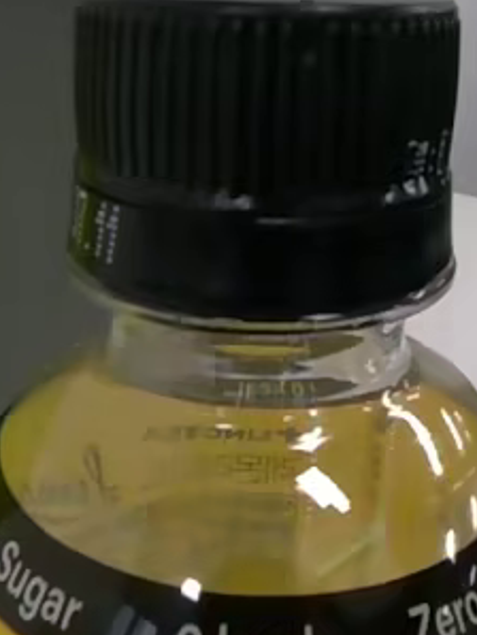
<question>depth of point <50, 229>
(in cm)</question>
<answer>approx. 29.5 cm</answer>
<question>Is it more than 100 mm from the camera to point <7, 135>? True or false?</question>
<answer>true</answer>
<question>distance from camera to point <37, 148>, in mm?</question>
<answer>approx. 280 mm</answer>
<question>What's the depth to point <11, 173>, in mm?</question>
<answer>approx. 283 mm</answer>
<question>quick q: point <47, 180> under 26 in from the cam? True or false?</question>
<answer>true</answer>
